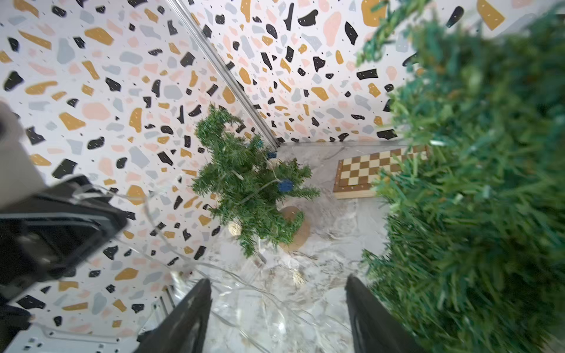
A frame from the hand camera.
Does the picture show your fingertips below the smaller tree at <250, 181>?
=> Yes.
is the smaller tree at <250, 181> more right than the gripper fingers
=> No.
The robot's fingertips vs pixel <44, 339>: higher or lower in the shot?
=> Higher.
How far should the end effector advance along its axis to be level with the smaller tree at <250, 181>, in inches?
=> 11 inches.
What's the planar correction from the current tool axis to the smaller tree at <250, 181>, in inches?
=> Left: 2 inches, then down: 4 inches.
